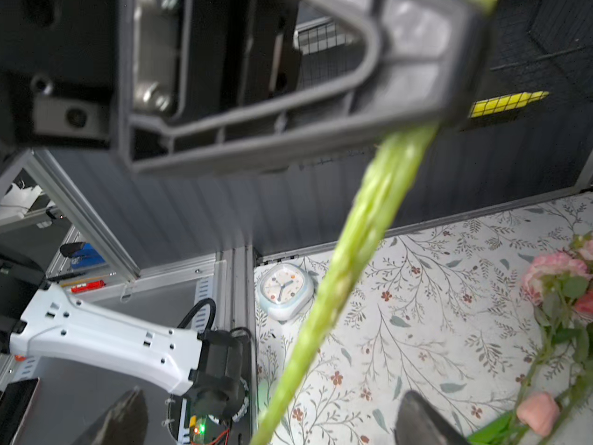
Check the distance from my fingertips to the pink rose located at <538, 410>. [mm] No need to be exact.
448 mm
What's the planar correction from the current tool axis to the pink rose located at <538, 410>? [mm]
320 mm right / 259 mm down
